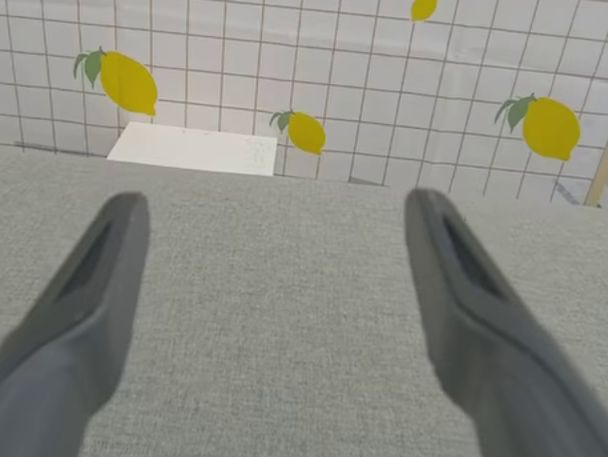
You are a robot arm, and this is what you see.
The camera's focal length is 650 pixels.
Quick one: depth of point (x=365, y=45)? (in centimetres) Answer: 84.9 cm
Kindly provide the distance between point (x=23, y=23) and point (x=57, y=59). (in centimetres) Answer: 6.6 cm
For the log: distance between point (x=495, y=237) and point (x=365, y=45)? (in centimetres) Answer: 53.2 cm
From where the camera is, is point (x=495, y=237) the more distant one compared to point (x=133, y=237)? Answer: Yes
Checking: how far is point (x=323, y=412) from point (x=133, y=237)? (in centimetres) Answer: 17.4 cm
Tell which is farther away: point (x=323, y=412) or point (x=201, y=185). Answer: Point (x=201, y=185)
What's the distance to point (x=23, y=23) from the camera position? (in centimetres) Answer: 83.4 cm
